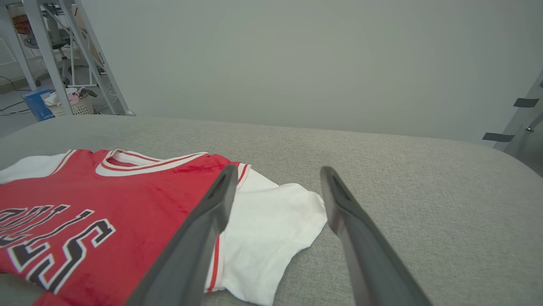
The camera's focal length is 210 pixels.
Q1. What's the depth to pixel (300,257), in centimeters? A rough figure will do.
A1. approximately 19 centimeters

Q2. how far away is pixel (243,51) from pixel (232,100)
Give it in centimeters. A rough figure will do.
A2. approximately 15 centimeters

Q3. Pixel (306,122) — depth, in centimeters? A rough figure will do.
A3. approximately 61 centimeters

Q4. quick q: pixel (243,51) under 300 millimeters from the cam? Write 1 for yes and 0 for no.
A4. 0

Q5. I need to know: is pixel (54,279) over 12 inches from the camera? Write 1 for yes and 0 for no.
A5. 0

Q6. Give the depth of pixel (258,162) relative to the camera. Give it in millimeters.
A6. approximately 308 millimeters

